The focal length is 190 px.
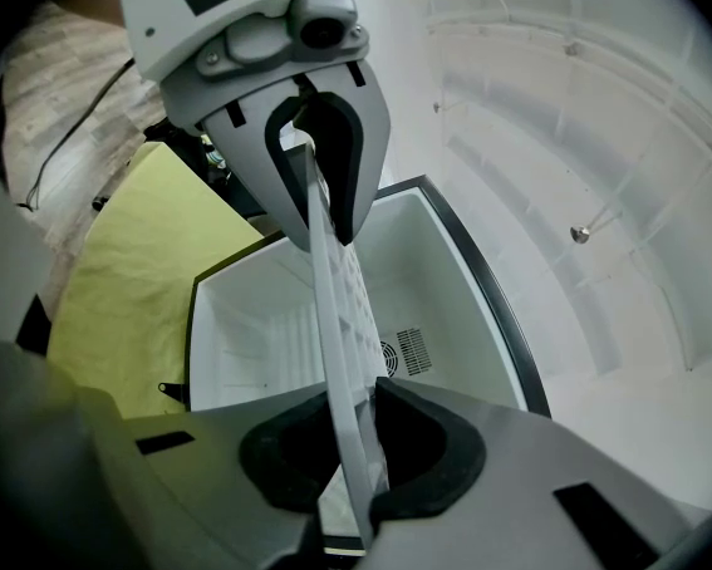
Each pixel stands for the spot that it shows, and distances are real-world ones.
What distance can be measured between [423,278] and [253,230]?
57.1 centimetres

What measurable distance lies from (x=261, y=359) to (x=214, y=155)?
897mm

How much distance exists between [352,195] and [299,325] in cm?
38.9

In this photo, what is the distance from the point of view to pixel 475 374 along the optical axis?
0.208 meters

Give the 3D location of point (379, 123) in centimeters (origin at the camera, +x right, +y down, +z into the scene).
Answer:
(1.2, -9.4, 9.0)

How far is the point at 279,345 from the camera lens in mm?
438

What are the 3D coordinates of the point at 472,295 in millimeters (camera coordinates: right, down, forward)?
(116, 11, 169)

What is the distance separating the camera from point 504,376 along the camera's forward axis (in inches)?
5.34

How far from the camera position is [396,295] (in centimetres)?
40.8

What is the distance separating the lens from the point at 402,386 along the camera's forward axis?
0.096 m

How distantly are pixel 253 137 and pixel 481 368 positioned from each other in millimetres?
281

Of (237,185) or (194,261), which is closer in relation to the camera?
(194,261)

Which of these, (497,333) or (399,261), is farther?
(399,261)

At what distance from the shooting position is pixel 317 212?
10.6 cm

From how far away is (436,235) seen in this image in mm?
219

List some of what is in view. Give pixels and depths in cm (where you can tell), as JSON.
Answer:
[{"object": "vent", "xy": [408, 350], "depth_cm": 35.6}, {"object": "shelf", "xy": [337, 298]}]

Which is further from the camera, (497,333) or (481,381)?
(481,381)

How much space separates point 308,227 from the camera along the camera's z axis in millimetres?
109
